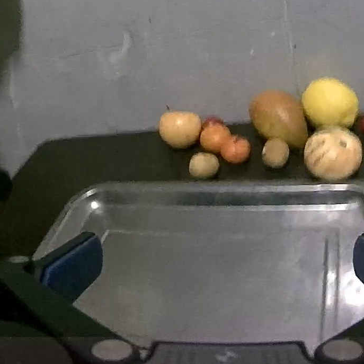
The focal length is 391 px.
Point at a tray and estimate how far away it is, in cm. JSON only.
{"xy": [224, 195], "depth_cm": 34.8}
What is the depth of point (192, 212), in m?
0.348
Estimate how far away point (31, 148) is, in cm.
62.0
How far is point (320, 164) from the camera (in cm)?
32.8
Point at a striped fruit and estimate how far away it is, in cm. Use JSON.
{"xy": [331, 153], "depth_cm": 32.5}
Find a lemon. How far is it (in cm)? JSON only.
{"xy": [330, 102], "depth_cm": 38.2}
